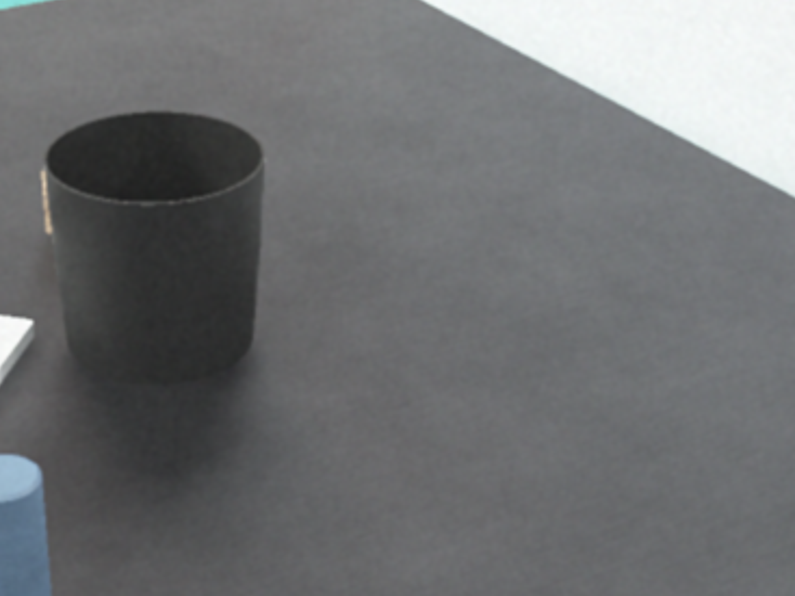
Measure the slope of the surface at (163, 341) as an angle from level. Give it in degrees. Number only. 86
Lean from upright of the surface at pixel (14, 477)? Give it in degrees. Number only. 90
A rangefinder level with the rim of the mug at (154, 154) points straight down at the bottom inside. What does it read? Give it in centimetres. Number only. 7.6
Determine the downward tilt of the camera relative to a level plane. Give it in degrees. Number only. 29
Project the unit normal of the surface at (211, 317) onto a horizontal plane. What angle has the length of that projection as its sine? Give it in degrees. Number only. 86
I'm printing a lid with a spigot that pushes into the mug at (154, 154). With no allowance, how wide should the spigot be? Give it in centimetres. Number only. 8.6
